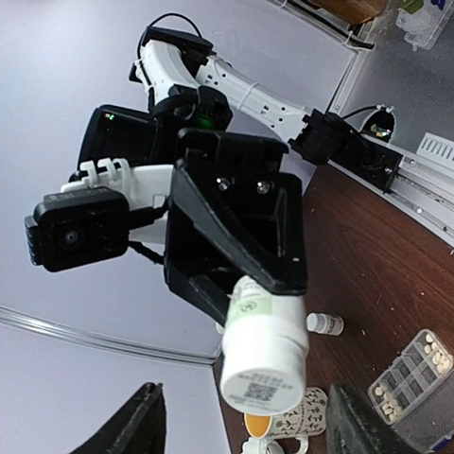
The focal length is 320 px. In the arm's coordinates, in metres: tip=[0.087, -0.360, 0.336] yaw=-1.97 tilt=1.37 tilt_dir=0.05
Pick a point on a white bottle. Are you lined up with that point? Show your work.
White bottle: at (265, 340)
Going straight down, the gripper lands at: (246, 401)
Error right in the picture: about 0.018 m
Error up in the picture: about 0.015 m
Picture right, in the arm's axes = (cos(yaw), sin(yaw)) = (cos(-1.97), sin(-1.97)) = (-0.389, -0.921)
Picture up, in the arm's axes = (-sin(yaw), cos(yaw)) = (0.921, -0.389)
Move = error right * picture right + error up * picture up = 0.018 * (-0.389, -0.921) + 0.015 * (0.921, -0.389) = (0.007, -0.022) m
New position = tip + move = (0.087, -0.360) + (0.007, -0.022) = (0.094, -0.382) m
Distance to move = sqrt(0.007^2 + (-0.022)^2) = 0.023 m
Lined up (within 0.02 m)? 0.023 >= 0.02, so no
